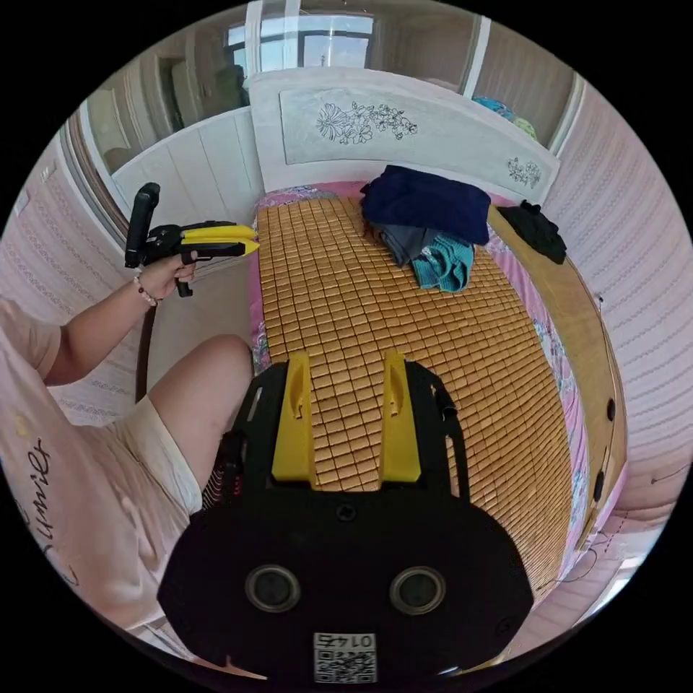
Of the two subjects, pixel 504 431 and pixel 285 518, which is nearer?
pixel 285 518

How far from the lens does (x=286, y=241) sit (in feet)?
2.071

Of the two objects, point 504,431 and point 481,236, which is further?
point 504,431

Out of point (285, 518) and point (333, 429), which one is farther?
point (333, 429)

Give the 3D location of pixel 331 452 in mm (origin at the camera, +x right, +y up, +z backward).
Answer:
(-36, -222, -425)

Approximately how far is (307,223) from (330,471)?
810 millimetres

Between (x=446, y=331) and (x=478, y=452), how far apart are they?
0.348 m

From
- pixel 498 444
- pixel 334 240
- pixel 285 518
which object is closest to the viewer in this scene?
pixel 285 518

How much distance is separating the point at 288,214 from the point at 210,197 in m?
0.469

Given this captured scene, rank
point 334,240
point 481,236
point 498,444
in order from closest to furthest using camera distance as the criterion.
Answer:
point 481,236 → point 498,444 → point 334,240

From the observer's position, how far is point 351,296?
561mm

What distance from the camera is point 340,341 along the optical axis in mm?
516

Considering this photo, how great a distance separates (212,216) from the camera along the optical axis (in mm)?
766

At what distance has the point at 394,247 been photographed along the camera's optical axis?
0.514 meters

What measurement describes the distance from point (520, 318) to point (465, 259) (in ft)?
1.080

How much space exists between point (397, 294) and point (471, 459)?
0.507 meters

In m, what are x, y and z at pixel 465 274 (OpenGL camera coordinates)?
(0.357, 0.240, -0.524)

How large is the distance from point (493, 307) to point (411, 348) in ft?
1.212

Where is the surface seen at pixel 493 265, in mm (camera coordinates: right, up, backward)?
(597, 363, -652)

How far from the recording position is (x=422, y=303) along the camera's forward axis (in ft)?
1.855

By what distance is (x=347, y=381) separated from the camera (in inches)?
18.98

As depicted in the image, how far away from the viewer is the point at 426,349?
1.700 feet

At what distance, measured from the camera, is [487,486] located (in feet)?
1.304
